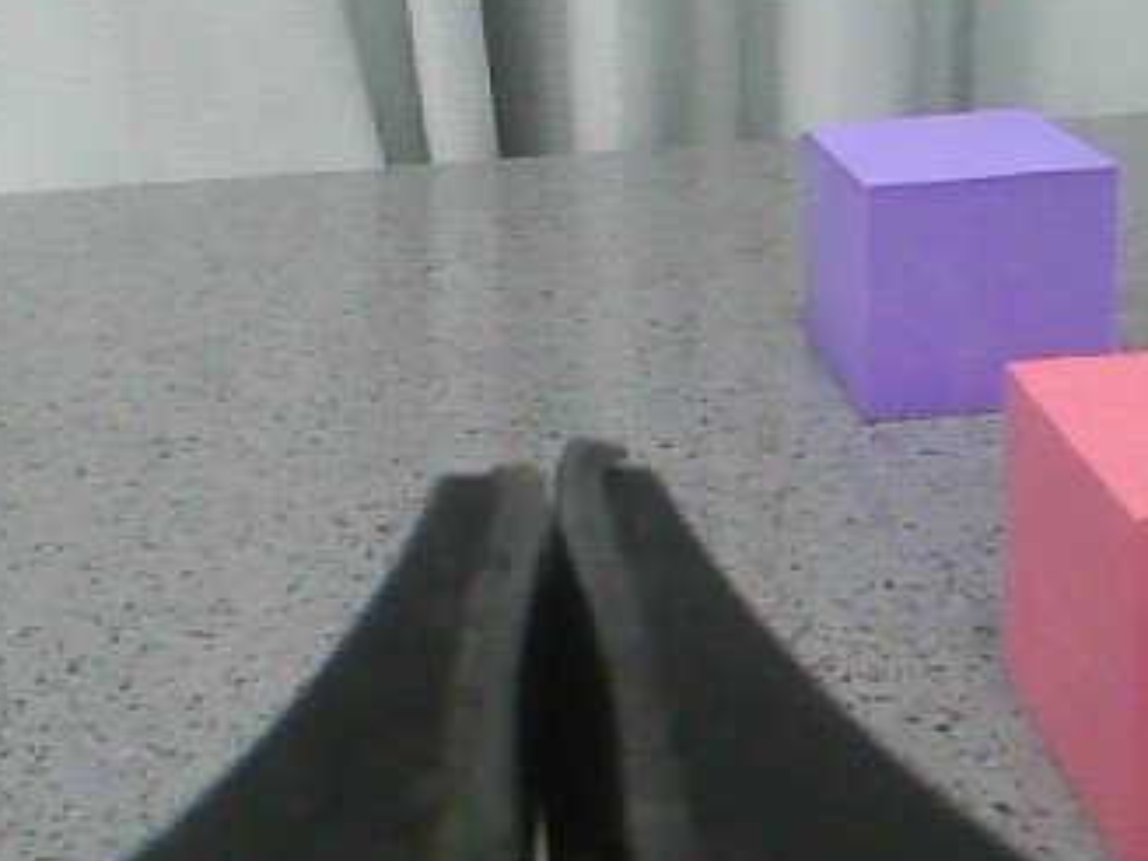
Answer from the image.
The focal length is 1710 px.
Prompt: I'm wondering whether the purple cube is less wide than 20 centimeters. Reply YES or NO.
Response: YES

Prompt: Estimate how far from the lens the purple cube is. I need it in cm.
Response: roughly 40.4 centimeters

